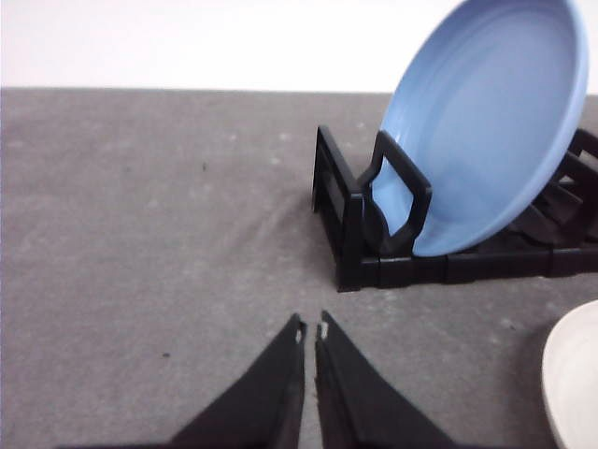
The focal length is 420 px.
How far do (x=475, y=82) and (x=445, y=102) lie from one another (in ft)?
0.114

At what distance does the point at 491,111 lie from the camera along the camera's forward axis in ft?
0.978

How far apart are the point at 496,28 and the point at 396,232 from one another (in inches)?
6.44

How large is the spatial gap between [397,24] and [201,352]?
59.8 cm

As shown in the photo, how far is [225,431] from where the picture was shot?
71mm

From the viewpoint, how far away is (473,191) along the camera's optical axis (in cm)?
29.7

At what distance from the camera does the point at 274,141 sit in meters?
0.525

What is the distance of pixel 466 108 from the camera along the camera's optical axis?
326mm

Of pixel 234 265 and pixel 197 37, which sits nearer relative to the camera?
pixel 234 265

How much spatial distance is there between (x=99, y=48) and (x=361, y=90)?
0.408 m

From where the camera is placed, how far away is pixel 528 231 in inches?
13.47

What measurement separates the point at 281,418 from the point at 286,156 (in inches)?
16.90

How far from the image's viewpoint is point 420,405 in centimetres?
23.0

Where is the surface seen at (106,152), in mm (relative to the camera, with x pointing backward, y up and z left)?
(-472, 79, 227)

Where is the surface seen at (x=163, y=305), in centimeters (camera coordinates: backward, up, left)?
(-28.1, -5.4, 9.7)

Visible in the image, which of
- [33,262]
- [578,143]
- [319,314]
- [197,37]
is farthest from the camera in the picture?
[197,37]

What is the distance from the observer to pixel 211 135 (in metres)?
0.532

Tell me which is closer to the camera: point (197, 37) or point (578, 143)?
point (578, 143)

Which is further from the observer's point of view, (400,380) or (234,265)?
(234,265)

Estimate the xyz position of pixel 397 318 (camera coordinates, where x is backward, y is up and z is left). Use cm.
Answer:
(-28.3, -6.3, -5.8)

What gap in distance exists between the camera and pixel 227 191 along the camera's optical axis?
414mm

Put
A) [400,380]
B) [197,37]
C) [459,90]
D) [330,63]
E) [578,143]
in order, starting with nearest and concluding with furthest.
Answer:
1. [400,380]
2. [459,90]
3. [578,143]
4. [197,37]
5. [330,63]

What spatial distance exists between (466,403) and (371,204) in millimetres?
170
